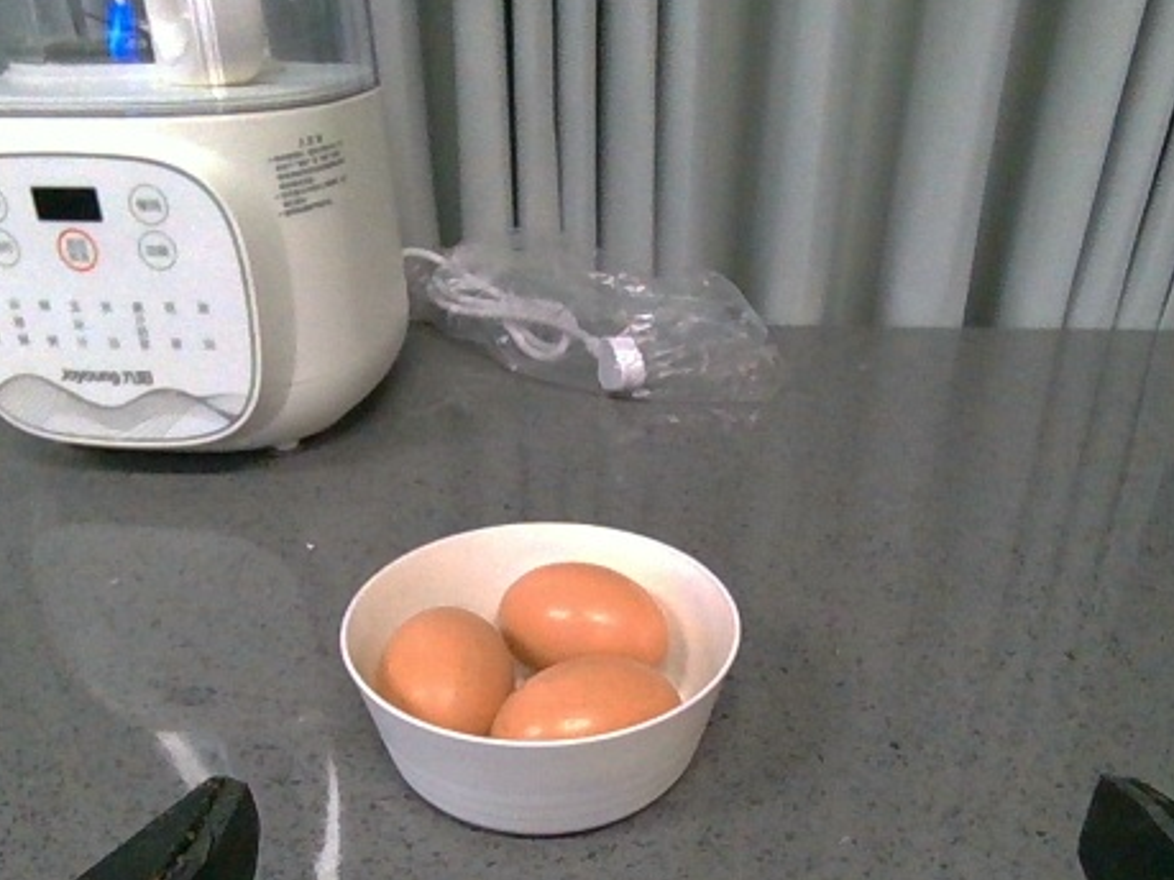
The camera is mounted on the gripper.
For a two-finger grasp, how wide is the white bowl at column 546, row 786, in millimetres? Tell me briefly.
To fit around the white bowl at column 546, row 786, the fingers should spread 109 millimetres.
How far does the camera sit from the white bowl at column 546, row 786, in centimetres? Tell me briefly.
The white bowl at column 546, row 786 lies at roughly 27.2 centimetres from the camera.
